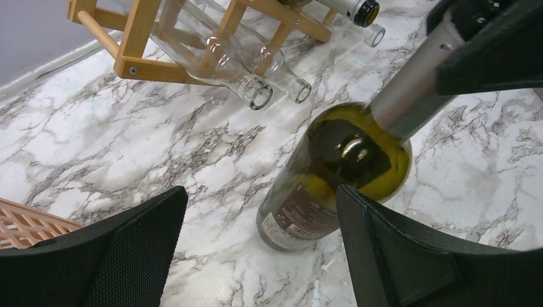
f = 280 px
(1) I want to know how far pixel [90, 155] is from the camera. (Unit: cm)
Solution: 40.5 centimeters.
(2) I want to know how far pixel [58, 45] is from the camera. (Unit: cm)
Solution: 49.2 centimeters.
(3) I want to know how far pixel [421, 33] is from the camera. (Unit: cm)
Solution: 49.0 centimeters.
